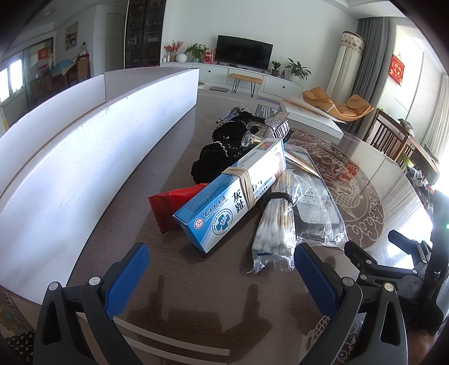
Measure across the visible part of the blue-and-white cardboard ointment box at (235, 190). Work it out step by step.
Actual span ≈ 4.6 cm
Endpoints: (221, 173), (251, 208)
Span in the image = √((251 − 221)² + (208 − 173)²) = 46 px
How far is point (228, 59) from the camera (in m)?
2.19
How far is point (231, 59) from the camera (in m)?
2.19
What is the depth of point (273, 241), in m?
0.13
